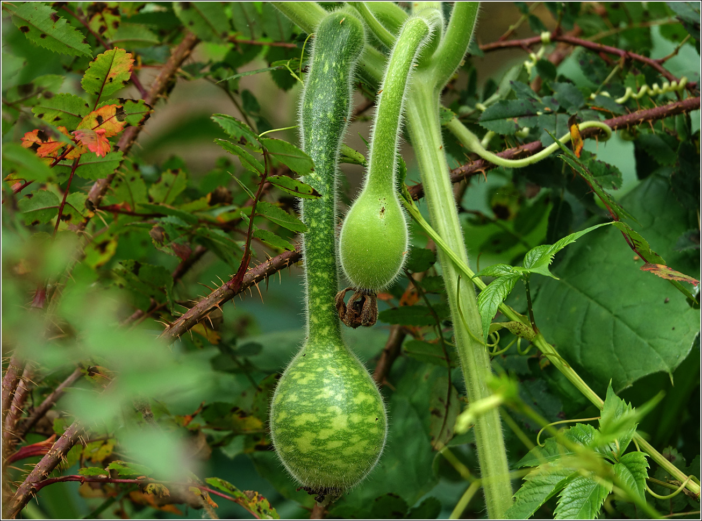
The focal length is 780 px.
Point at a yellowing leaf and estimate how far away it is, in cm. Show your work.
Pixel: (668, 273)
Opposite edges: (642, 265), (699, 282)
Size in the image = √((699 − 642)² + (282 − 265)²) = 59 px
Real size ≈ 2.6 cm
Distance from the camera = focal length × real size ÷ size in the image = 780 × 2.6 ÷ 59 = 34.4 cm
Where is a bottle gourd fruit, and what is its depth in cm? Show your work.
Pixel: (326, 366)
Opposite edges: (326, 493), (329, 15)
Size in the image = √((329 − 326)² + (493 − 15)²) = 478 px
Real size ≈ 20.5 cm
Distance from the camera = focal length × real size ÷ size in the image = 780 × 20.5 ÷ 478 = 33.5 cm
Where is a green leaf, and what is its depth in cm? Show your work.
Pixel: (550, 250)
Opposite edges: (524, 270), (610, 222)
Size in the image = √((610 − 524)² + (270 − 222)²) = 98 px
Real size ≈ 4.1 cm
Distance from the camera = focal length × real size ÷ size in the image = 780 × 4.1 ÷ 98 = 32.6 cm
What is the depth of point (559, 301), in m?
0.47
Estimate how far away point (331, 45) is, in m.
0.36
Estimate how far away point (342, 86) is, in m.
0.36
